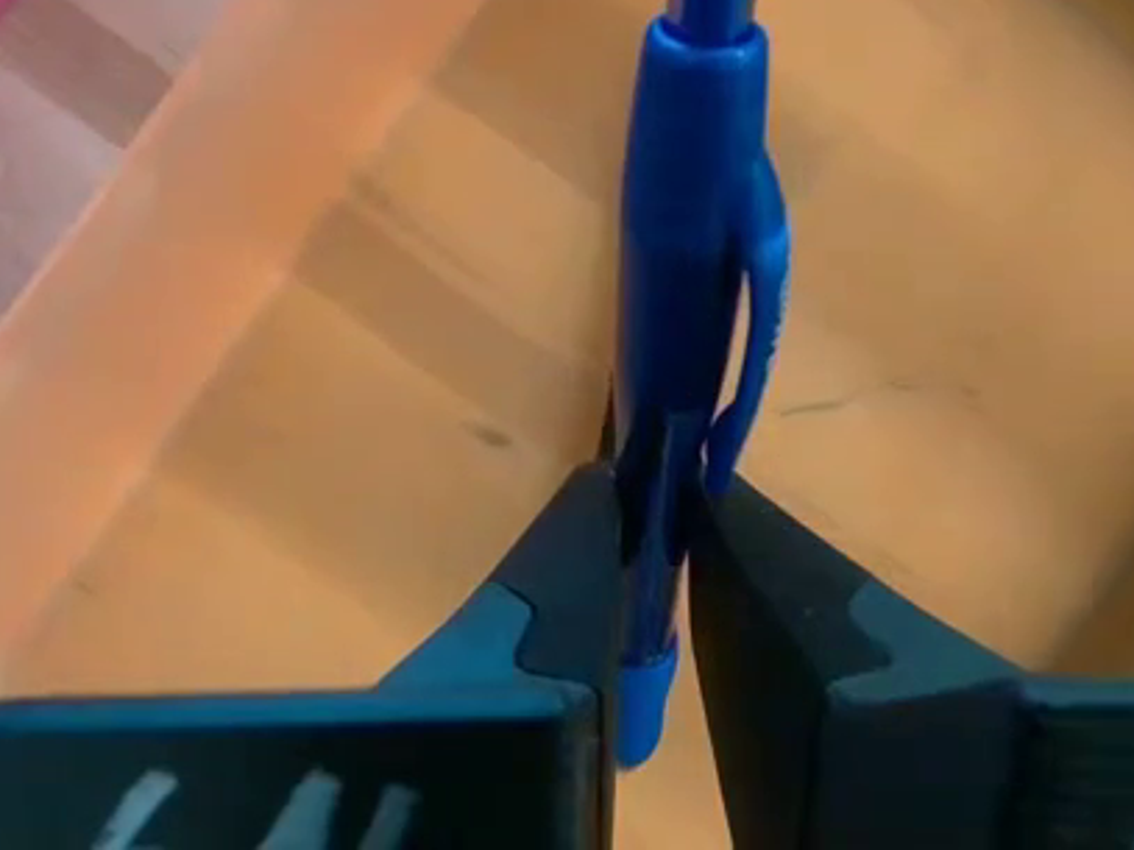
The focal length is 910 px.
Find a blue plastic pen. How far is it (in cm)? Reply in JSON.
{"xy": [695, 266], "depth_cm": 8.3}
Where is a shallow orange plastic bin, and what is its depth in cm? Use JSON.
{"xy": [310, 349], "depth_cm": 17.3}
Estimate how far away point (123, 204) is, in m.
0.170
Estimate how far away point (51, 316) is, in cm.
17.0
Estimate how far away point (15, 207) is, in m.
0.168
